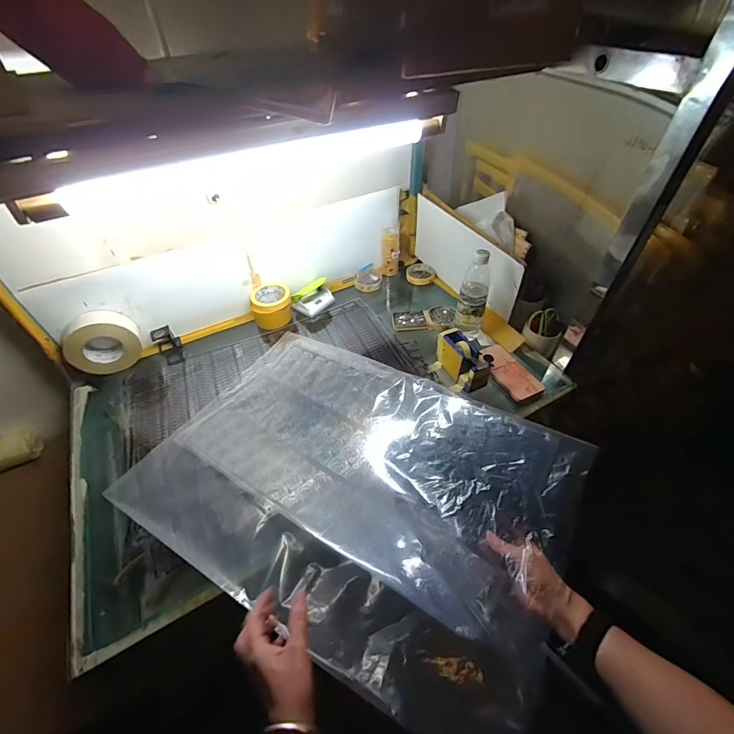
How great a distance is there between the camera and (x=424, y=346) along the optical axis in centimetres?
92.7

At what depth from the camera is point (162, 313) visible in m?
0.915

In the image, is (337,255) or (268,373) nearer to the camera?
(268,373)

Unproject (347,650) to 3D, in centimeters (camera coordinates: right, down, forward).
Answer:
(-2.4, 35.9, 46.3)

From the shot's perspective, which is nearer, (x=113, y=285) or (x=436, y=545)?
(x=436, y=545)

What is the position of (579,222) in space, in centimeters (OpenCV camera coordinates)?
(47.6, -32.4, 82.0)

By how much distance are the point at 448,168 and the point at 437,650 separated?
4.006 feet

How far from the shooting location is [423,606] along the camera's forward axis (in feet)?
1.371

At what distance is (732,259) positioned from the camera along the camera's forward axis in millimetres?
950

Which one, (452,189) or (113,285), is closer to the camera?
(113,285)

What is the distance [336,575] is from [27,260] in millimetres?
921

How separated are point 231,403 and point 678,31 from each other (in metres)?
1.010

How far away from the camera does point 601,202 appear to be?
2.460ft

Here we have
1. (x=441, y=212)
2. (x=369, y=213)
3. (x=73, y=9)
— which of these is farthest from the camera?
(x=369, y=213)

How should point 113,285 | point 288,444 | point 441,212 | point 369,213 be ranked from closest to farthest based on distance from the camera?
point 288,444 → point 113,285 → point 441,212 → point 369,213

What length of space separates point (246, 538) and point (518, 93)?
3.532 feet

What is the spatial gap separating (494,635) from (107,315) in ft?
3.152

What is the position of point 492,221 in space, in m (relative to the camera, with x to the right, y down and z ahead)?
(0.322, -0.374, 0.942)

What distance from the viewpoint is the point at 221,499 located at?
65.1cm

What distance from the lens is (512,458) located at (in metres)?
0.546

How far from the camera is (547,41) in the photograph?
20.10 inches

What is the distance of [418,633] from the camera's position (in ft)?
1.585

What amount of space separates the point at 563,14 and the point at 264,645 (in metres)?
0.861
